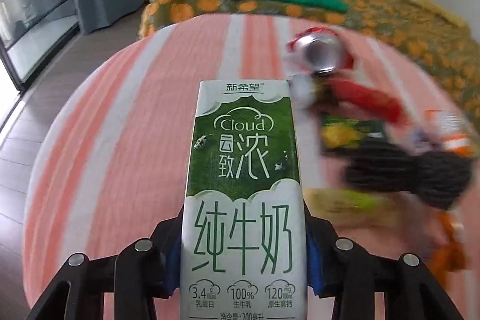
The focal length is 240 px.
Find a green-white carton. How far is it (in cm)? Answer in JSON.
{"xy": [244, 276], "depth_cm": 7.7}
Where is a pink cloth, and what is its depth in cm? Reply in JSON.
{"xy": [110, 170], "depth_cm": 18.3}
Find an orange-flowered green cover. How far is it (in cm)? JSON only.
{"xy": [382, 16], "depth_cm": 50.1}
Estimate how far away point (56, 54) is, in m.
1.115
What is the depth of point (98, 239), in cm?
14.6
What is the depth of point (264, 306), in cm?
7.0
